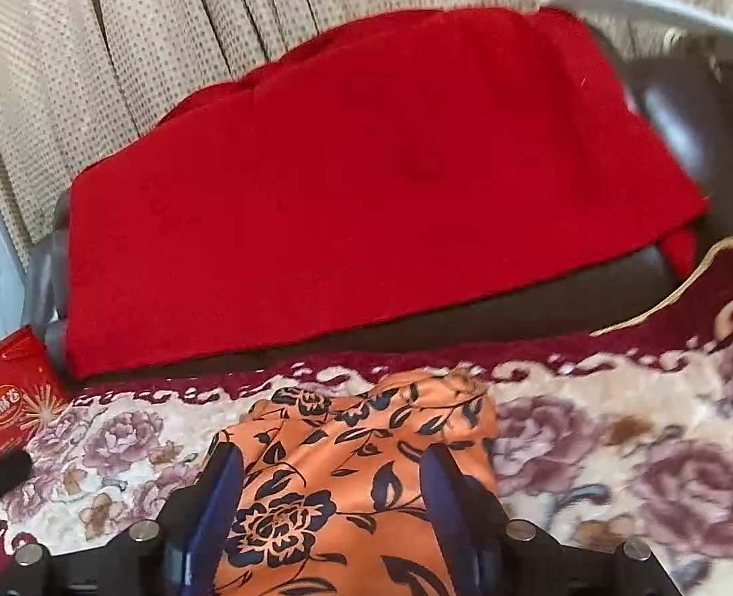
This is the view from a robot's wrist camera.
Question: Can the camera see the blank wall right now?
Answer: No

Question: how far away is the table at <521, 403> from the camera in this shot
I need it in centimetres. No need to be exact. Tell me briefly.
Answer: I can't see the table here.

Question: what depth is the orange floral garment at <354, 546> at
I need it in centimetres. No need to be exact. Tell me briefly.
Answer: Looks like 21 centimeters.

